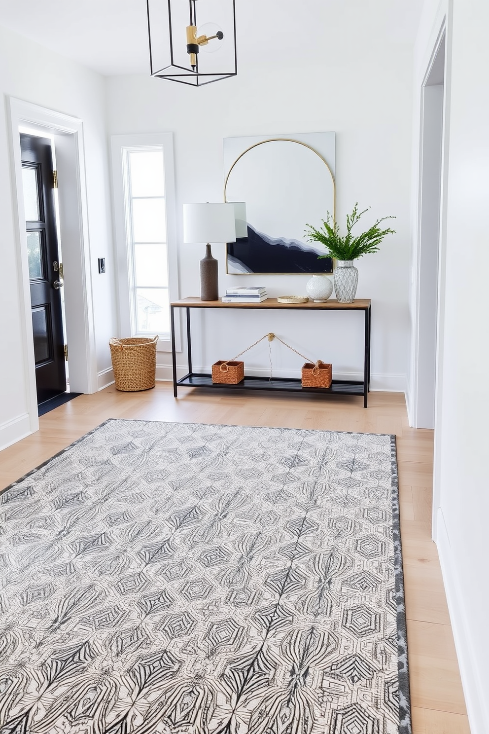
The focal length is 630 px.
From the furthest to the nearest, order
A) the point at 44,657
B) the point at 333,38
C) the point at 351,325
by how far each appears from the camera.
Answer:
the point at 351,325 → the point at 333,38 → the point at 44,657

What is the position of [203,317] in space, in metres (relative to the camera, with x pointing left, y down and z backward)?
(0.35, -0.42, -5.40)

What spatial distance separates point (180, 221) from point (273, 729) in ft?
13.9

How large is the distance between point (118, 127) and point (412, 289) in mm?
2779

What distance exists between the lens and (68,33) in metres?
4.06

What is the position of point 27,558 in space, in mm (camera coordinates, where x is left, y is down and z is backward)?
(875, 772, -2551)

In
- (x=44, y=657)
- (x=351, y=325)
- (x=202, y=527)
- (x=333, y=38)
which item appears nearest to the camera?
(x=44, y=657)

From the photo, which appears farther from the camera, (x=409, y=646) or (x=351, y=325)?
(x=351, y=325)

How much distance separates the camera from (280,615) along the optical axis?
2.14m

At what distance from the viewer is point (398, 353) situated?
197 inches

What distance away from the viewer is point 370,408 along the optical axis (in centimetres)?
459

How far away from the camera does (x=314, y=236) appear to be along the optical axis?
4.65 metres

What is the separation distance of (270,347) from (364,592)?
125 inches

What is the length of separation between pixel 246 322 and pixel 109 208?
1.52 meters

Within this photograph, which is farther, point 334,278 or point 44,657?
point 334,278

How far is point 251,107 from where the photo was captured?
4.94 metres

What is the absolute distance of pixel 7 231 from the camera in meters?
3.95

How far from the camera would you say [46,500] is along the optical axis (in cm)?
309

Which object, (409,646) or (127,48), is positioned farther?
(127,48)

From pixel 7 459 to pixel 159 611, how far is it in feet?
6.31

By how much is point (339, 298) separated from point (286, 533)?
2.39 meters

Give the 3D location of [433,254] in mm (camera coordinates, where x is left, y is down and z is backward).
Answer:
(-1151, -685, -3863)

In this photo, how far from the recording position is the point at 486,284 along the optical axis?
1595mm
